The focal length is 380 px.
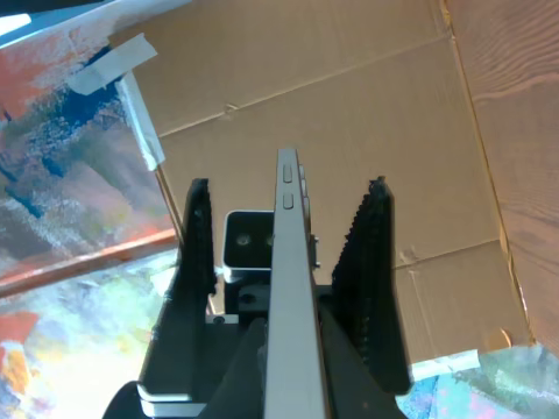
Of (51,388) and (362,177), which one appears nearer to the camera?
(362,177)

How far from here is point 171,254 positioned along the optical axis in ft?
2.498

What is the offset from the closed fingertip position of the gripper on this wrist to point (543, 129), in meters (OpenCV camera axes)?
(0.329, -0.134, 0.370)

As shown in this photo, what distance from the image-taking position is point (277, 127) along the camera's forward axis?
695mm

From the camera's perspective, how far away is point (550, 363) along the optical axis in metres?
0.723

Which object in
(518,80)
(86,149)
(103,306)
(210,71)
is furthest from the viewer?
(103,306)

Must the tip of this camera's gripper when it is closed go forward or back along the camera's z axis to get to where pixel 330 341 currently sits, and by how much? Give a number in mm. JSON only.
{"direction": "back", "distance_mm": 18}

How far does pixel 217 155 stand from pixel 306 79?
0.216 m

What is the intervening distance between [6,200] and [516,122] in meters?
0.948

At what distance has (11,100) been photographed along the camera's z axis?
752mm

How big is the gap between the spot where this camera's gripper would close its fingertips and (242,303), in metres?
0.095

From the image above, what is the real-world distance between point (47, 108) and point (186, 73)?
11.71 inches

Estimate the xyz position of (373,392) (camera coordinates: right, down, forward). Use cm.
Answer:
(1.5, 2.9, 6.0)

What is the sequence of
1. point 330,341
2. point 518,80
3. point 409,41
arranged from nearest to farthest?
point 330,341 → point 518,80 → point 409,41

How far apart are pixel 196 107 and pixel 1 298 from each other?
60.9 centimetres

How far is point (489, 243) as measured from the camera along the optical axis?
69.2 centimetres

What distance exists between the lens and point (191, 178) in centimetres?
73.0

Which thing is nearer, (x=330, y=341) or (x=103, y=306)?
(x=330, y=341)

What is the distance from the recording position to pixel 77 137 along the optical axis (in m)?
0.746

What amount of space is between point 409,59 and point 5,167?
819mm

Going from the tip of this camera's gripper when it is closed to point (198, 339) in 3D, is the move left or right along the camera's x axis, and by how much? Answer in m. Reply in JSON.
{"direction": "left", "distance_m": 0.031}

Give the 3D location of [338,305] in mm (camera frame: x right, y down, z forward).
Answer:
(27, 45, 176)

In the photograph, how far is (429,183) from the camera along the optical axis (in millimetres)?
684

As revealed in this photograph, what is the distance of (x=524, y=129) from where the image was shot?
0.507 meters

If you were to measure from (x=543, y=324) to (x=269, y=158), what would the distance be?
0.552 m

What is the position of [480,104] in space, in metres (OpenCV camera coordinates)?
(0.334, -0.175, 0.621)
